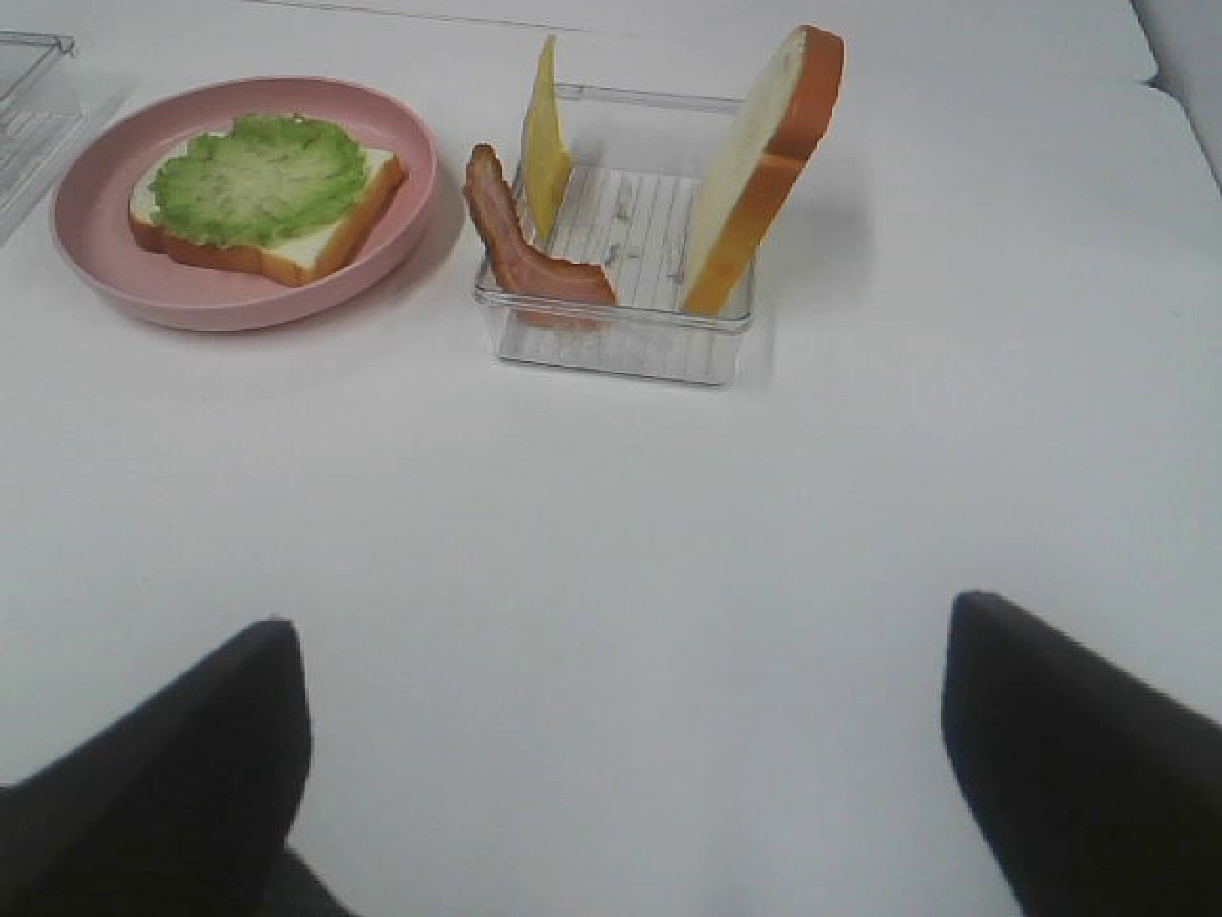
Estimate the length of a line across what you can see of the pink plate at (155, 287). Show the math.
Physical size ≈ 19.8 cm
Edge pixels: (55, 242), (435, 166)
Size in the image = √((435 − 55)² + (242 − 166)²) = 388 px
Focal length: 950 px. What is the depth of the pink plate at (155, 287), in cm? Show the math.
Depth = focal length × physical size / size in the image = 950 × 19.8 / 388 = 48.5 cm
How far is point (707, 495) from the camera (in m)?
0.43
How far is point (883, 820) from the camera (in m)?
0.34
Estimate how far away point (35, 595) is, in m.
0.40
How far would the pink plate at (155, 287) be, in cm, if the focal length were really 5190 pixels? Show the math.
Depth = focal length × physical size / size in the image = 5190 × 19.8 / 388 = 264.9 cm
